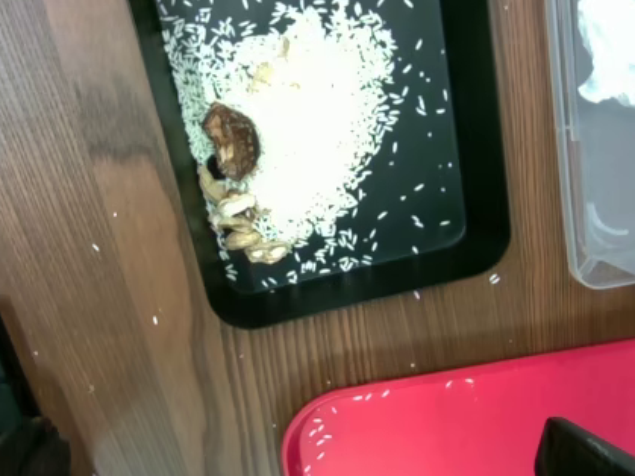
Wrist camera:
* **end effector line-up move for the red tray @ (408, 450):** 8.2 cm right / 22.1 cm down.
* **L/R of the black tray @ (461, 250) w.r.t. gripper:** Right.
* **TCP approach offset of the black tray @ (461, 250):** 24.0 cm.
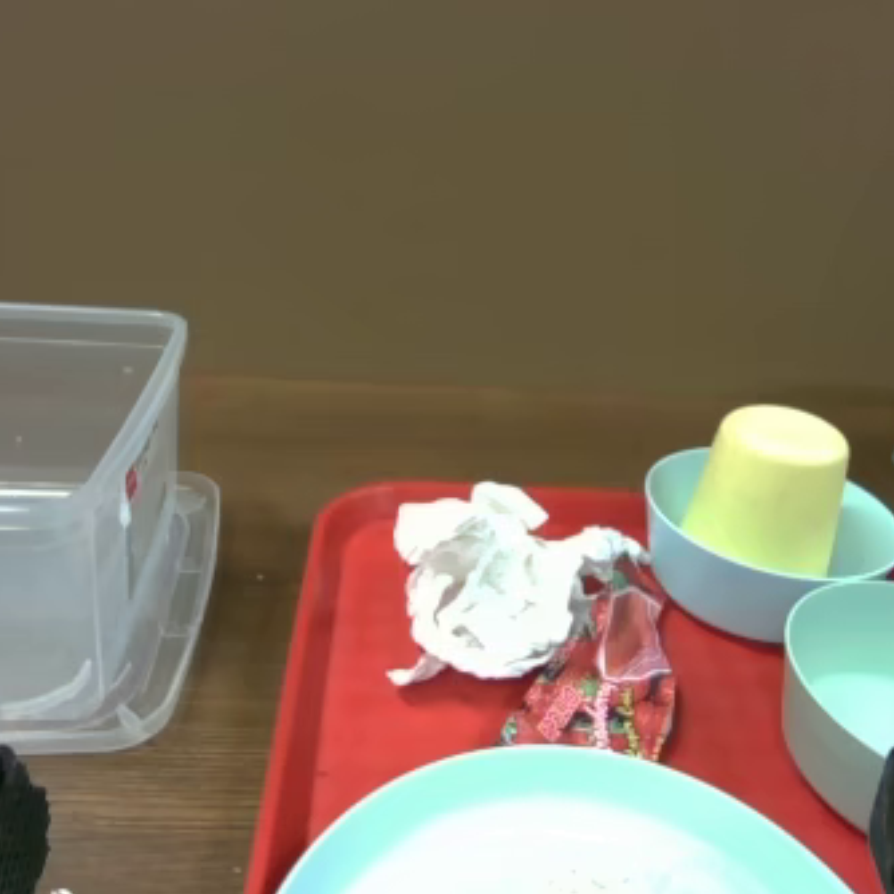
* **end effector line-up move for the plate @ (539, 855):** 2.7 cm right / 16.2 cm down.
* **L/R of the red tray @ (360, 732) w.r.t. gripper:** Left.
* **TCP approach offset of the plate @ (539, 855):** 13.1 cm.
